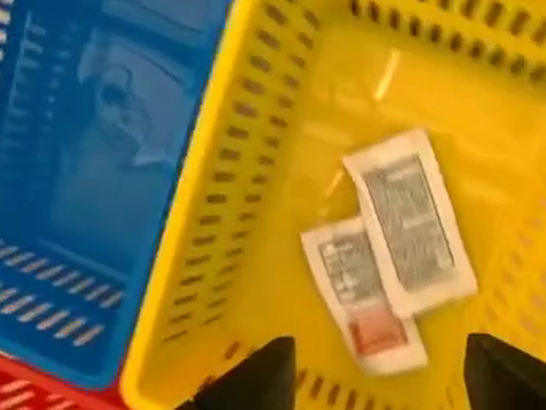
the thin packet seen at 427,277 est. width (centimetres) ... 3.0
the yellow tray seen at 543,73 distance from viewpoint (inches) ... 6.3
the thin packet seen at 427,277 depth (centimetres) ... 18.3
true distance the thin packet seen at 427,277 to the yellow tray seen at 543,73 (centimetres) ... 7.5
